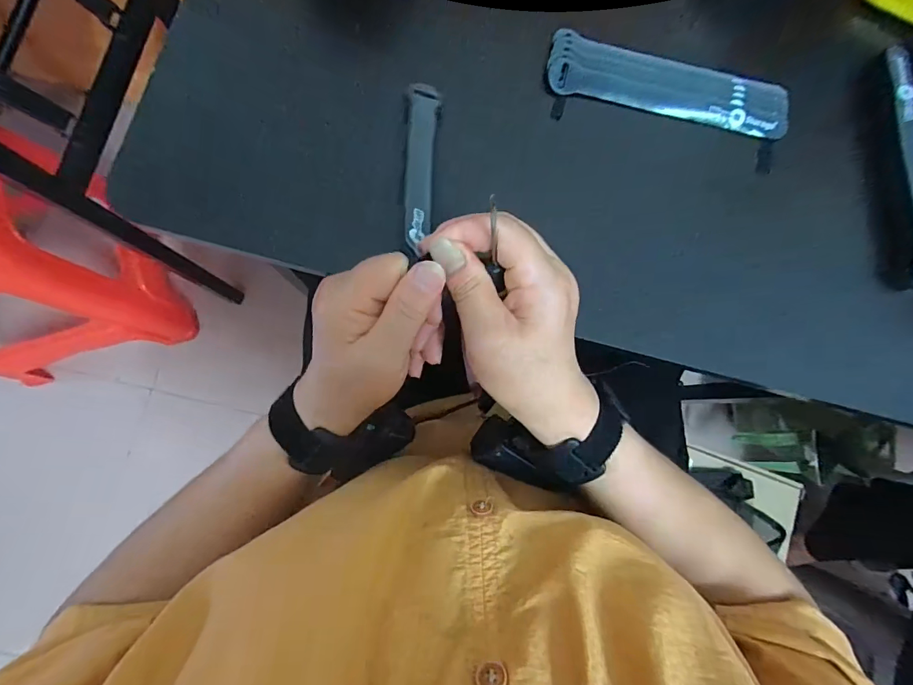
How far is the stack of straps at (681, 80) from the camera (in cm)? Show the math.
Edge pixels: (547, 59), (789, 111)
Real span ~ 20.5 cm
Span in pixels = sqrt((789 - 547)**2 + (111 - 59)**2) = 248 px
Focal length ~ 430 px
Depth = focal length * real span / span in pixels = 430 * 20.5 / 248 = 35.5 cm
